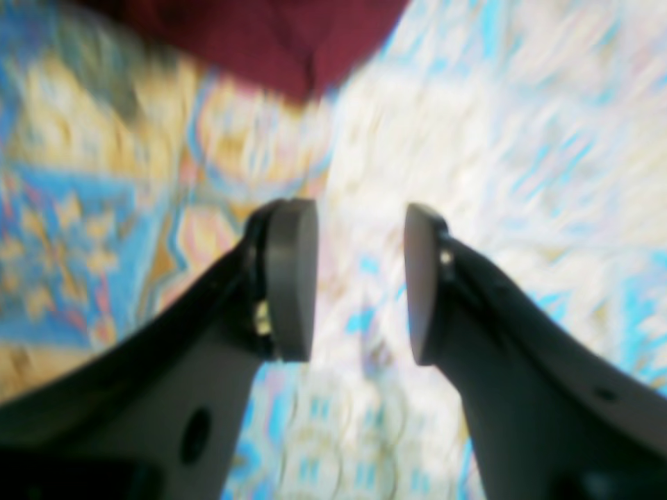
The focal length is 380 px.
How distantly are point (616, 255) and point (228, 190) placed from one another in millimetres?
228

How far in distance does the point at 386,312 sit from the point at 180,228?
4.67 inches

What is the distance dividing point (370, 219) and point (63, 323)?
0.165 m

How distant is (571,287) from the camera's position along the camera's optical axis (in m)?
0.210

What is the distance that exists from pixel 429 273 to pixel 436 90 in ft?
0.588

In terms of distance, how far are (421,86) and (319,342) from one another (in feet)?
0.541

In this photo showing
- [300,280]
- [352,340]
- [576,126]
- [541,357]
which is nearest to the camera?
[541,357]

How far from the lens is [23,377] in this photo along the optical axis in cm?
18.9

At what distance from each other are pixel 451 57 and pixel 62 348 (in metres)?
0.272

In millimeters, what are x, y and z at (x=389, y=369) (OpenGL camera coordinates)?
(29, -62, -196)

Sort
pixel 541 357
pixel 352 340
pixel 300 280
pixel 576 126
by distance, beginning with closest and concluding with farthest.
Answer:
pixel 541 357
pixel 300 280
pixel 352 340
pixel 576 126

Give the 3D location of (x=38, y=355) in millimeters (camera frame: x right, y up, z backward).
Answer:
(-143, -51, -192)

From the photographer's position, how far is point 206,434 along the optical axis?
0.245ft

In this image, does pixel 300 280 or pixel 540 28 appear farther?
pixel 540 28

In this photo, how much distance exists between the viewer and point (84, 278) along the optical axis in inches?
7.89

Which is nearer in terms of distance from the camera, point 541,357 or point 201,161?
point 541,357

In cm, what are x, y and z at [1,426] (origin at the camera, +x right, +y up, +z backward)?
(-4.0, -2.2, -4.8)

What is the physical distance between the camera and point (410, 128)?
226 mm

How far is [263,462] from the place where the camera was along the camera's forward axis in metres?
0.185

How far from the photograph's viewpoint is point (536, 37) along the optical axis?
24.4 cm

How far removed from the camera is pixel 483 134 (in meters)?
0.228

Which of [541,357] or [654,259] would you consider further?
[654,259]

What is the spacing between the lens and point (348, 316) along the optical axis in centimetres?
20.1
